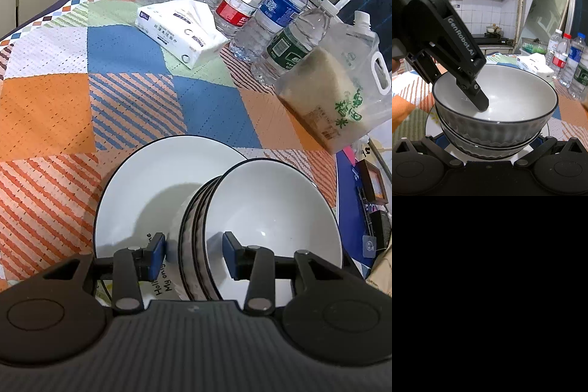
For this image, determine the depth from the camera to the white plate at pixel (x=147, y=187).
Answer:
~18.4 cm
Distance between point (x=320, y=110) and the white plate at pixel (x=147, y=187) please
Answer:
~36.5 cm
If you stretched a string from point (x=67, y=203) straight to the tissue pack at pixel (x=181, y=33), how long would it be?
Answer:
~28.0 cm
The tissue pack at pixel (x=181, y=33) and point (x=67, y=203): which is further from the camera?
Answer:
the tissue pack at pixel (x=181, y=33)
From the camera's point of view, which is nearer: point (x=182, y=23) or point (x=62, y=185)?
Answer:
point (x=62, y=185)
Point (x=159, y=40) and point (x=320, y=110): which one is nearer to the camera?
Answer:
point (x=159, y=40)
